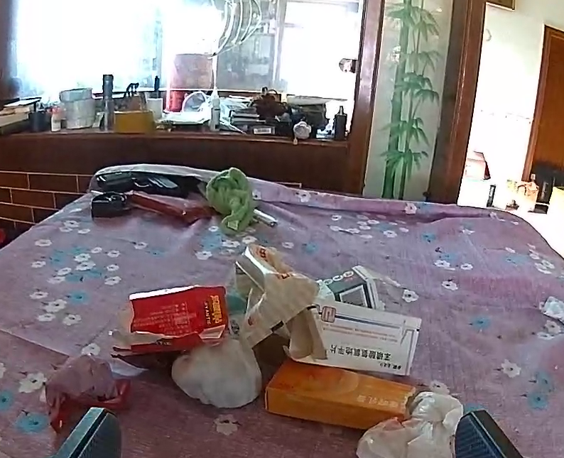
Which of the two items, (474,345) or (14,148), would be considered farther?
(14,148)

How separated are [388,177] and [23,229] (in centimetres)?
111.8

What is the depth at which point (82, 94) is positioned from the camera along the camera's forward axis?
1.116 meters

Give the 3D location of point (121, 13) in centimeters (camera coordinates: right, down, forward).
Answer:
(-48.0, -66.7, 114.6)

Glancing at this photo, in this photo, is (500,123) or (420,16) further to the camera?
(500,123)

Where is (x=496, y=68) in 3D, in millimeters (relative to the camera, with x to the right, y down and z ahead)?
(2182, -1736, 3929)

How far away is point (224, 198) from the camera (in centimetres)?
70.4

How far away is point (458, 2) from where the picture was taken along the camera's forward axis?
38.85 inches

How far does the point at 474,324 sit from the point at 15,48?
1613mm

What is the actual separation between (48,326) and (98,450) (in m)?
0.345

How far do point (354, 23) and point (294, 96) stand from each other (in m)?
0.277

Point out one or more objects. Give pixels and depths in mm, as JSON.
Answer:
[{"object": "white printed box", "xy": [369, 344], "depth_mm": 339}, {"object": "crumpled white tissue", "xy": [415, 440], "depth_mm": 230}, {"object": "green cloth", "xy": [232, 196], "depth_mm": 695}]

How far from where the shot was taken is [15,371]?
308 mm

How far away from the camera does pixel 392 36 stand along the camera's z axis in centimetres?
107.9

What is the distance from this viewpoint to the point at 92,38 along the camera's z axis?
46.75 inches

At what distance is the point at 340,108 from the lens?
105.6 cm

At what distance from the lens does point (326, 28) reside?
1.115 meters

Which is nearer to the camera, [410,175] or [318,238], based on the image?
[318,238]
